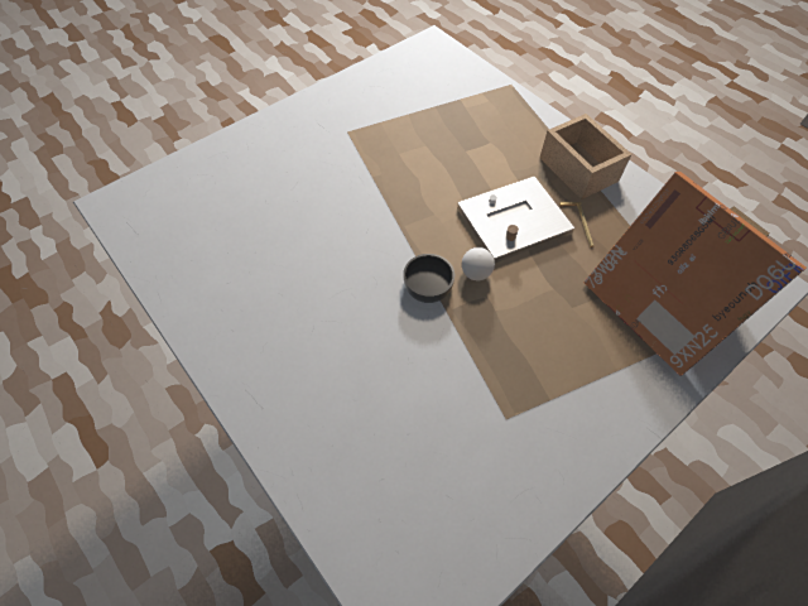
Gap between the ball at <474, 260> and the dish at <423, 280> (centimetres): 1.2
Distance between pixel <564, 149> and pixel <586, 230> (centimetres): 12.2
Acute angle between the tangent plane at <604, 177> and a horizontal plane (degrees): 90
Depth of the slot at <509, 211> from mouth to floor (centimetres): 0.5
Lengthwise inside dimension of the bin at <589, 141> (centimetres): 8.4
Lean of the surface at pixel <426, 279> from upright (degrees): 90
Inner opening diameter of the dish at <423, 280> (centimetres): 6.1
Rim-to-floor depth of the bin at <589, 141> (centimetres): 4.6
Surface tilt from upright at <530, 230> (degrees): 90
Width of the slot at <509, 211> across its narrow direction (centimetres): 1.9
